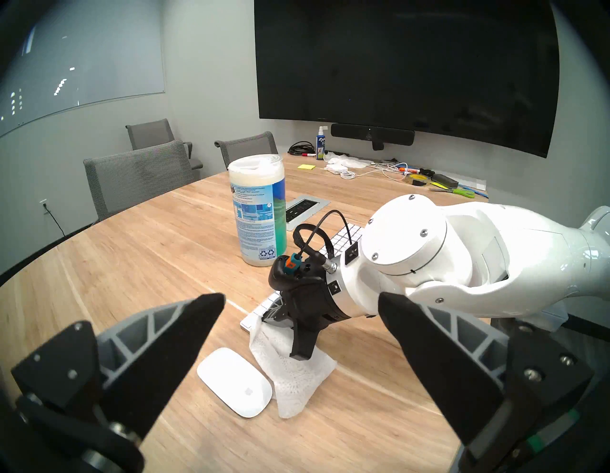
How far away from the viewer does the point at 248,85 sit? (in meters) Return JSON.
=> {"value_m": 1.631}
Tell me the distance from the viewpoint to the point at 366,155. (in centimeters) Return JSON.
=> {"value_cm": 141.7}
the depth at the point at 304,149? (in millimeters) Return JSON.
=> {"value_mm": 1519}
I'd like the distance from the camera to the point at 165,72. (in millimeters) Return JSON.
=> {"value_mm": 2038}
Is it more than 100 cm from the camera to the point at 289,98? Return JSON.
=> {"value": true}
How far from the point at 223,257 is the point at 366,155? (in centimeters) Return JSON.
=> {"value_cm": 119.0}
